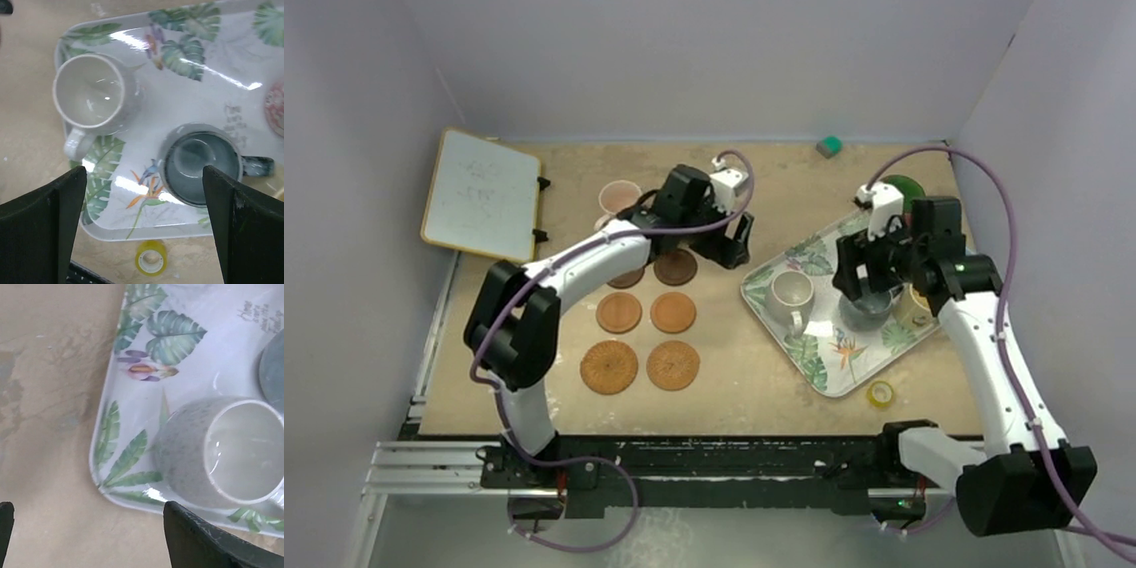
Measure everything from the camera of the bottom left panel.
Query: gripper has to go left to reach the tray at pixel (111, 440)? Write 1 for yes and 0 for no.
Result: 0
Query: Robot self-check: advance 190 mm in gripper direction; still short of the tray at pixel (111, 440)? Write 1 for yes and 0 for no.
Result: 0
